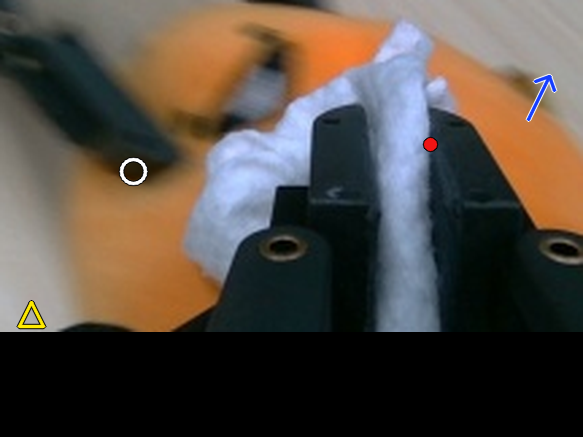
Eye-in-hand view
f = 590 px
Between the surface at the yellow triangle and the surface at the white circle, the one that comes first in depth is the surface at the white circle.
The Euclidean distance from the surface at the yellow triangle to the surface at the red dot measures 14.3 centimeters.
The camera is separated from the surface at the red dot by 9.2 centimeters.
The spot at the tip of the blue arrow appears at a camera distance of 28.1 centimeters.
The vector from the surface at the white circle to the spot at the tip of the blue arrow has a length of 23.6 centimeters.
